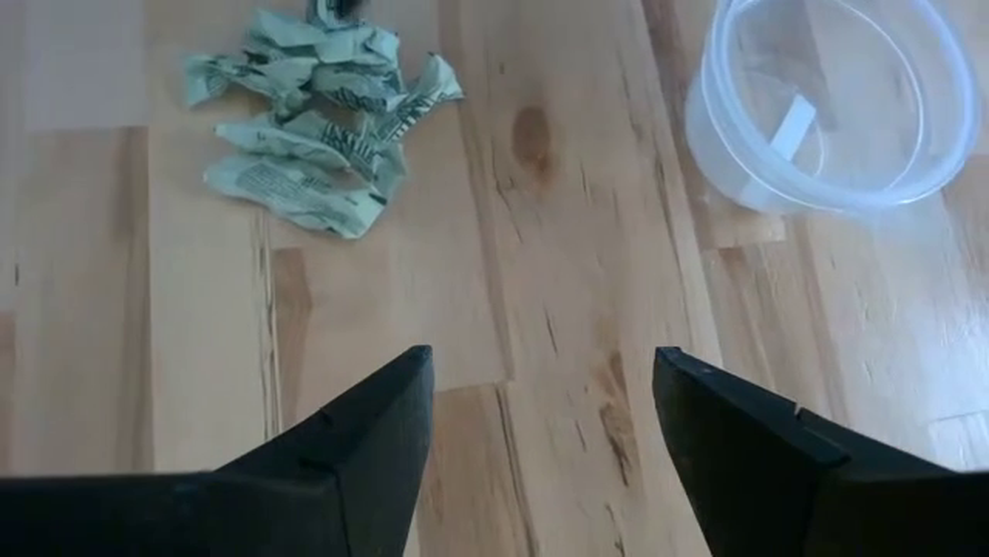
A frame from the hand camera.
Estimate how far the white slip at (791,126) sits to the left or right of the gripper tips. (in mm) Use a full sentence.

To be in line with the white slip at (791,126), the fingertips should slide 127mm to the right.

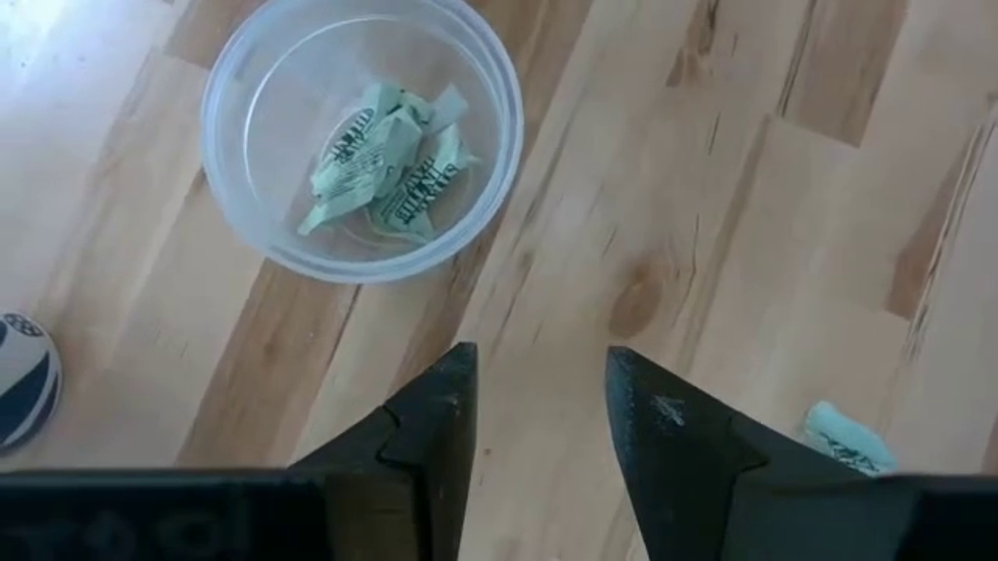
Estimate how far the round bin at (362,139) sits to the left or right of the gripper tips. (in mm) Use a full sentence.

To be in line with the round bin at (362,139), the fingertips should slide 69mm to the left.

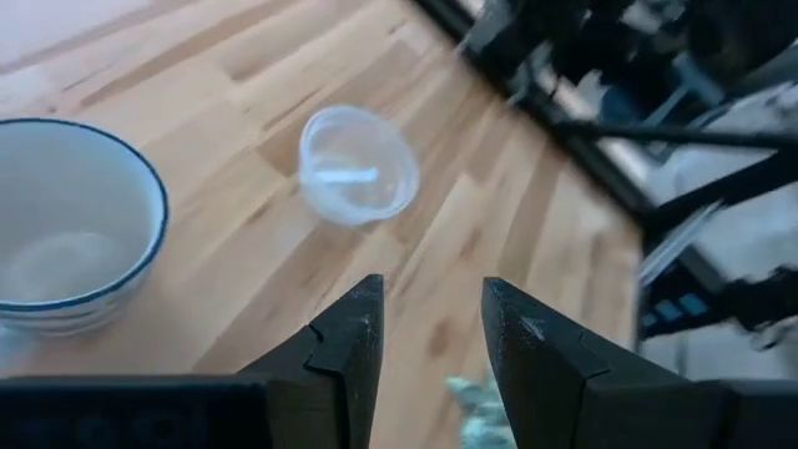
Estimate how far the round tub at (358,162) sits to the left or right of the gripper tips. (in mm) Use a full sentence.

To be in line with the round tub, the fingertips should slide 55mm to the left.

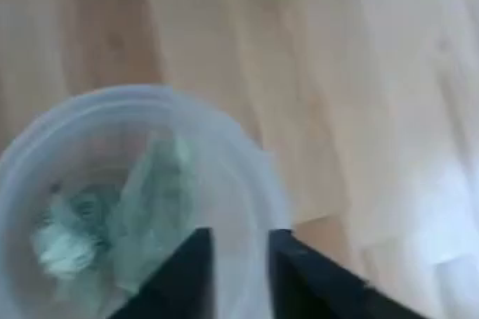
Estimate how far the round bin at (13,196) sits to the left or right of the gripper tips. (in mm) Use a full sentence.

To be in line with the round bin at (13,196), the fingertips should slide 67mm to the left.

